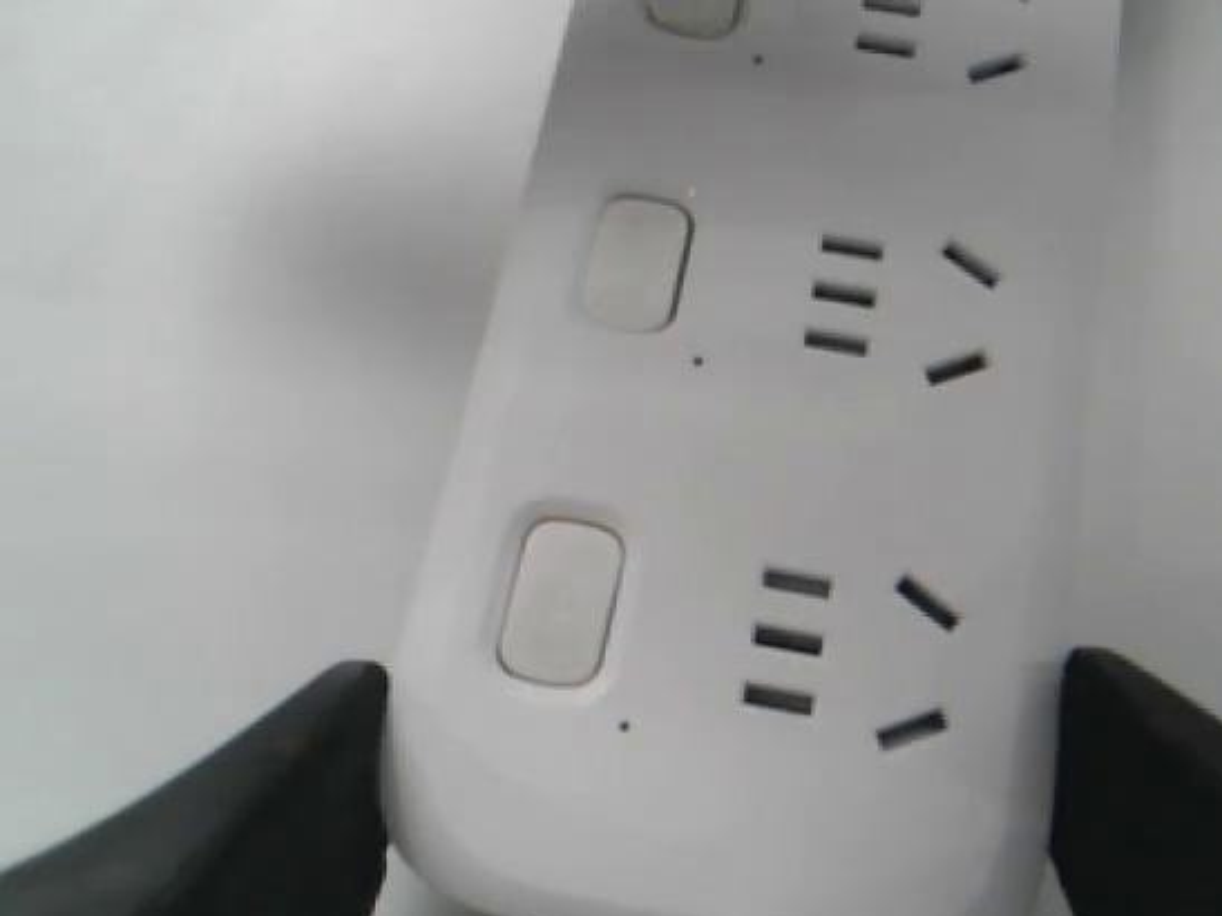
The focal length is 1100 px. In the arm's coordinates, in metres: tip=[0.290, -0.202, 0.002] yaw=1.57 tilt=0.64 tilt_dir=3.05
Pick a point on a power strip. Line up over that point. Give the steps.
Power strip: at (722, 704)
Where the gripper would land: (726, 779)
Gap right in the image: about -0.001 m
Gap up in the image: about 0.007 m
Image right, in the arm's axes = (cos(yaw), sin(yaw)) = (cos(1.57), sin(1.57)) = (0.001, 1.000)
Image up, in the arm's axes = (-sin(yaw), cos(yaw)) = (-1.000, 0.001)
Move = gap right * image right + gap up * image up = -0.001 * (0.001, 1.000) + 0.007 * (-1.000, 0.001) = (-0.007, -0.001) m
Target = tip + move = (0.290, -0.202) + (-0.007, -0.001) = (0.283, -0.203) m
Length of the move = sqrt((-0.007)^2 + (-0.001)^2) = 0.007 m
Lined up to begin with (within 0.02 m)? 0.007 < 0.02, so yes
